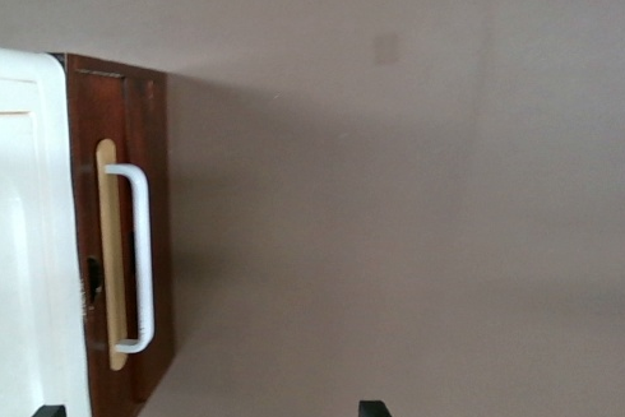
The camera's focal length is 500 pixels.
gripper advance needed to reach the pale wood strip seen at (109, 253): 25.9 cm
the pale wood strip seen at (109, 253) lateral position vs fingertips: 10.3 cm left
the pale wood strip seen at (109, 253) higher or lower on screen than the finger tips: higher
